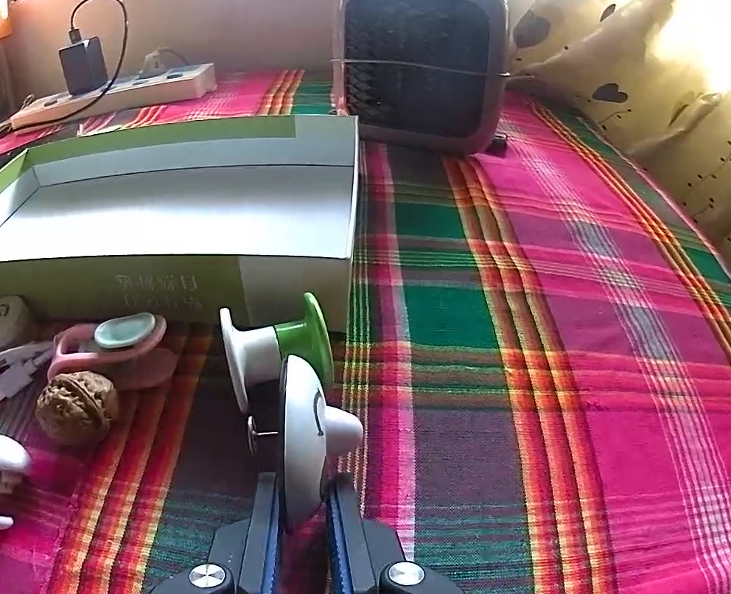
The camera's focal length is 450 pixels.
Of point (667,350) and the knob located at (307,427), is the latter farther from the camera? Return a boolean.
False
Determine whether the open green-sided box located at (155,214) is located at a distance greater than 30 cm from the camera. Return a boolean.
False
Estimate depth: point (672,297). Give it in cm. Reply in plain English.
The distance from the camera to point (672,297) is 21.6 cm.
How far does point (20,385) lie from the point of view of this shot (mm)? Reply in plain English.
Relative to the camera, point (20,385) sits at a depth of 137 mm.
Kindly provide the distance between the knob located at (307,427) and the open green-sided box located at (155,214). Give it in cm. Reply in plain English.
A string stretched from the knob located at (307,427) to the open green-sided box located at (155,214) would measure 18.5 cm.
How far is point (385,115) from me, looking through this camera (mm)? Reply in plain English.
The z-distance from the camera to point (385,115) is 296 mm.
